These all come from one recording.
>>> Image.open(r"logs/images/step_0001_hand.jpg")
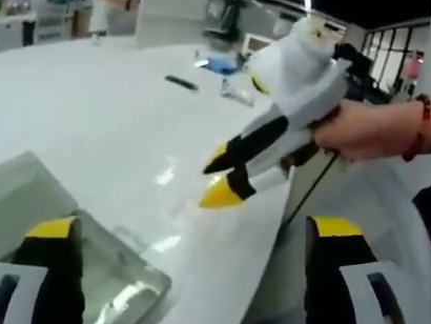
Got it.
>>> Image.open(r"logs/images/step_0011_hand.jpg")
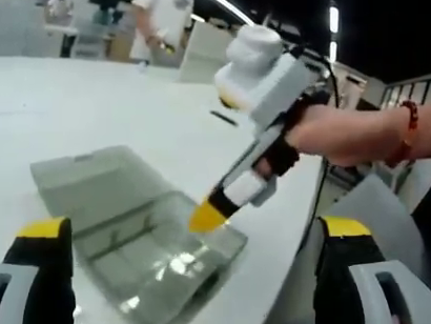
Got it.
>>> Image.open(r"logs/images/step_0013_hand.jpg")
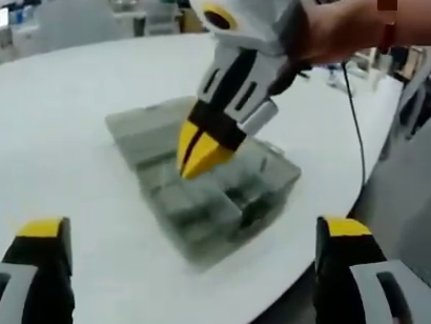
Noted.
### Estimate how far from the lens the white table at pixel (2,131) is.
The camera is 0.291m from the white table at pixel (2,131).

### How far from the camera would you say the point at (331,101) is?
Roughly 0.584m from the viewpoint.

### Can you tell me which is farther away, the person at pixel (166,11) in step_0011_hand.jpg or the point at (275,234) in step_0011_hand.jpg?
It's the person at pixel (166,11) in step_0011_hand.jpg.

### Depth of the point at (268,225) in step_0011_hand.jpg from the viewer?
It's about 0.376m away.

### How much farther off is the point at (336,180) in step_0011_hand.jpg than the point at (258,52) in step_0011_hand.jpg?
About 2.793m further away.

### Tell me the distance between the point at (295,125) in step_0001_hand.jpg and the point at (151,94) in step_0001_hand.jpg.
Looks like 0.460m.

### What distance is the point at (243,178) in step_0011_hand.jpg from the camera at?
The depth is 0.177m.

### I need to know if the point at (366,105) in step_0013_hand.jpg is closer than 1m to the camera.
Yes

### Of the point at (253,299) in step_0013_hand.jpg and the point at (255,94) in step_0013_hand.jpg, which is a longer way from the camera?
That would be the point at (253,299) in step_0013_hand.jpg.

